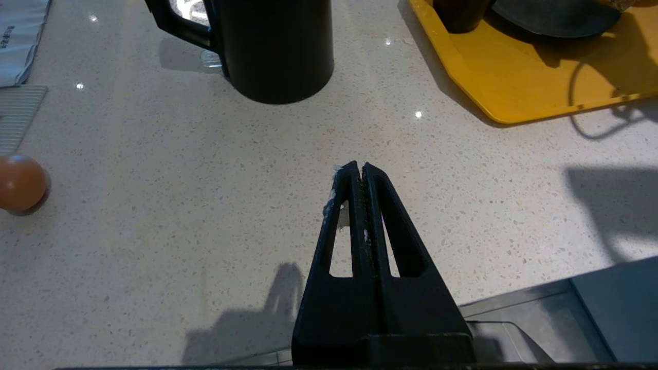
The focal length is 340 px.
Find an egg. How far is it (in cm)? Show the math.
Location: (20, 183)
Edges: (24, 156), (24, 213)
Size in pixels = 213 - 156 = 57 px
Physical size ≈ 5.4 cm
Distance = focal length × physical size / size in pixels = 340 × 5.4 / 57 = 32.2 cm
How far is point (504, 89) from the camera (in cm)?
40.5
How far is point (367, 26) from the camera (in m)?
0.459
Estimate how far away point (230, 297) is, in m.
0.289
